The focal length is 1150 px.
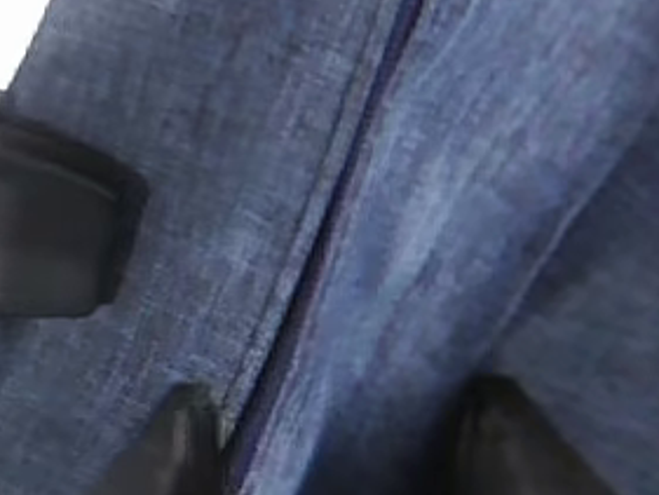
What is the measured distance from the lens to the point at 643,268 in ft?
0.387

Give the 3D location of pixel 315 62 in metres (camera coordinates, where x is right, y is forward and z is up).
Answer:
(-0.002, 0.130, 0.021)

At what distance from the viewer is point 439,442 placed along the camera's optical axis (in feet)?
0.378

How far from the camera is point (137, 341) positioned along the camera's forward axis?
0.143 m

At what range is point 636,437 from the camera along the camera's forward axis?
0.119 metres

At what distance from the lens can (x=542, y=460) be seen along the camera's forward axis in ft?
0.321

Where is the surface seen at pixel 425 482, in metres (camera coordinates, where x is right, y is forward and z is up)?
(0.010, 0.117, -0.024)

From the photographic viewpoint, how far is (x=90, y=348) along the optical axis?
0.477 ft

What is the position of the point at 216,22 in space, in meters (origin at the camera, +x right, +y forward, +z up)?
(-0.013, 0.133, 0.026)

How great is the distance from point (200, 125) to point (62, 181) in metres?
0.017

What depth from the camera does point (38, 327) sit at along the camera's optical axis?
0.148 meters

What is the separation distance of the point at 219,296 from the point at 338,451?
0.031 metres

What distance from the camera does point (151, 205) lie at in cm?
14.0

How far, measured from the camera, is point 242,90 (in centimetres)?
13.4
